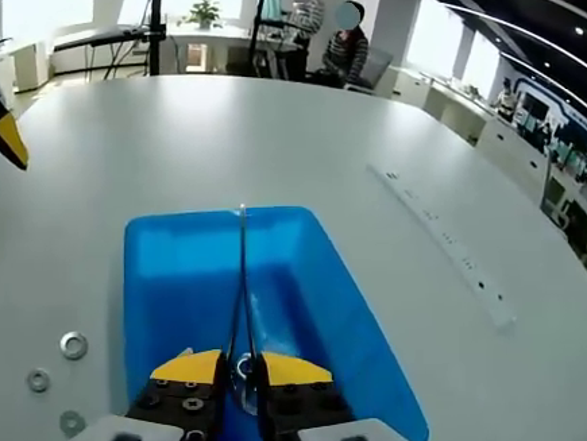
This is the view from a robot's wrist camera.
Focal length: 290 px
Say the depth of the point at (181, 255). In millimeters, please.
About 173 mm.
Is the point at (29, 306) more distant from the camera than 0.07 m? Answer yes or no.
Yes
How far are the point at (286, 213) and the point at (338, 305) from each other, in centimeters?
Around 6.9 cm, point to point.
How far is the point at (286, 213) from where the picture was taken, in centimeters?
Estimated at 19.1 cm.
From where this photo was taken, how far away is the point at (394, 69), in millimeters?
The camera is 3168 mm from the point at (394, 69).
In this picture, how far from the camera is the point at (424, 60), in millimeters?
That's 4012 mm.
